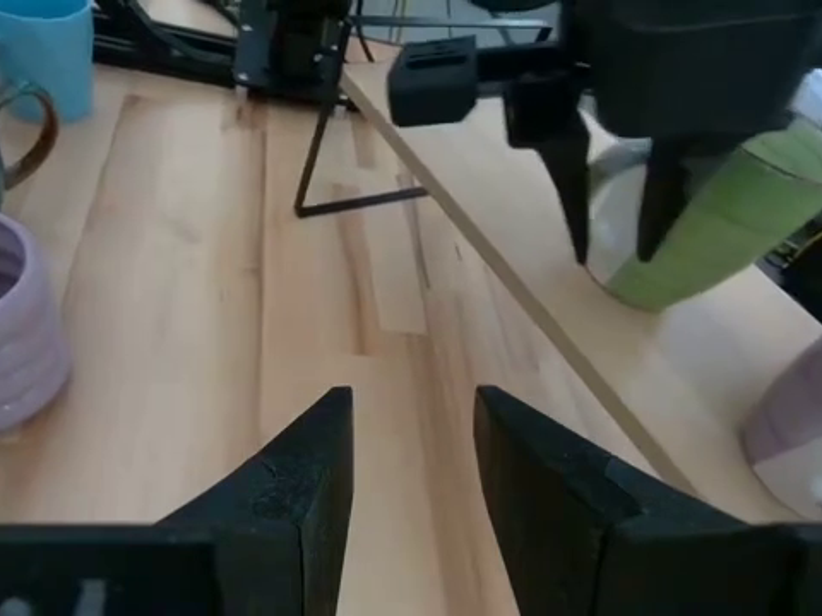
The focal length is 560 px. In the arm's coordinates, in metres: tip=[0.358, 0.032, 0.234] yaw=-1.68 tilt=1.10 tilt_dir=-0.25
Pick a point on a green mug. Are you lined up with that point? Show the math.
Green mug: at (723, 216)
Going straight down, the gripper lands: below the image
Offset right in the image ≈ 0.157 m
Offset up in the image ≈ 0.135 m
Image right, in the arm's axes = (cos(yaw), sin(yaw)) = (cos(-1.68), sin(-1.68)) = (-0.109, -0.994)
Image up, in the arm's axes = (-sin(yaw), cos(yaw)) = (0.994, -0.109)
Move = offset right * image right + offset up * image up = 0.157 * (-0.109, -0.994) + 0.135 * (0.994, -0.109) = (0.117, -0.171) m
Target = tip + move = (0.358, 0.032) + (0.117, -0.171) = (0.475, -0.139) m
Distance to move = sqrt(0.117^2 + (-0.171)^2) = 0.207 m
Lined up (within 0.02 m)? 0.207 >= 0.02, so no
